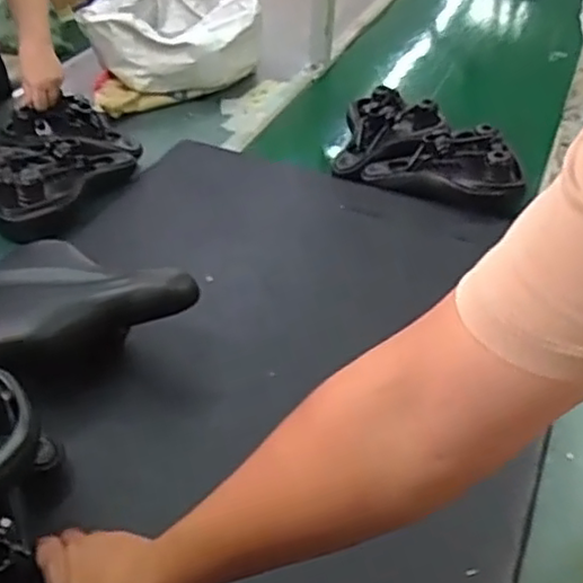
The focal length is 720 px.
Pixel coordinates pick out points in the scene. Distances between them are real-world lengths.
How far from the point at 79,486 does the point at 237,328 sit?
27.0 cm

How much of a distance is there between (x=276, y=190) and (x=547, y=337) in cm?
83.3

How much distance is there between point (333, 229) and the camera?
107.9 centimetres

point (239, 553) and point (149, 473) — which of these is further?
point (149, 473)

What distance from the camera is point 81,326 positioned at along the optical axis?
79.9cm

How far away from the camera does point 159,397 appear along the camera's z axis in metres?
0.828

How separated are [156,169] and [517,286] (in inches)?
35.79

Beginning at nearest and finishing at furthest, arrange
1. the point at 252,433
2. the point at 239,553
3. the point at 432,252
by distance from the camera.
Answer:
1. the point at 239,553
2. the point at 252,433
3. the point at 432,252

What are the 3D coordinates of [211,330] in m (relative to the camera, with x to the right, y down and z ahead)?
(-0.101, 0.048, 0.903)

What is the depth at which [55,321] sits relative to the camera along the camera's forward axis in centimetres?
79.1

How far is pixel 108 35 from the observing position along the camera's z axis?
1.337 metres

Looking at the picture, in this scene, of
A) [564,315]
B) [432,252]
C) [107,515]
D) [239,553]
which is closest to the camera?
[564,315]

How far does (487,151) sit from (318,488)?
0.808 meters

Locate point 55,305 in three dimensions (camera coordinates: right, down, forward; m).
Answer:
(-0.267, 0.015, 0.802)

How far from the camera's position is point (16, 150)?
112.7 cm

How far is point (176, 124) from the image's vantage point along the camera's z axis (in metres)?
1.345

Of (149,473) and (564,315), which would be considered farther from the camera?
(149,473)

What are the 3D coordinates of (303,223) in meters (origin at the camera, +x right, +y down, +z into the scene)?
(0.018, -0.102, 1.087)

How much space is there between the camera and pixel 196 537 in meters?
0.509

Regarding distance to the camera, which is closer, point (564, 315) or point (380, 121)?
point (564, 315)

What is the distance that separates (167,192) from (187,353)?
35.7 centimetres

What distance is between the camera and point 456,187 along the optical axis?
1.128 meters

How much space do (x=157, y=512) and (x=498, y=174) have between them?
711 mm
